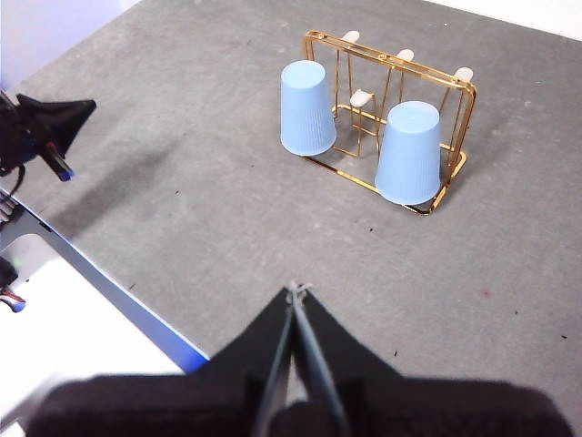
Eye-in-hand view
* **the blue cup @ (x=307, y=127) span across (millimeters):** 63
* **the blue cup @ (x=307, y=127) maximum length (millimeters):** 123
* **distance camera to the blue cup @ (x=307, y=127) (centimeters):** 53.6
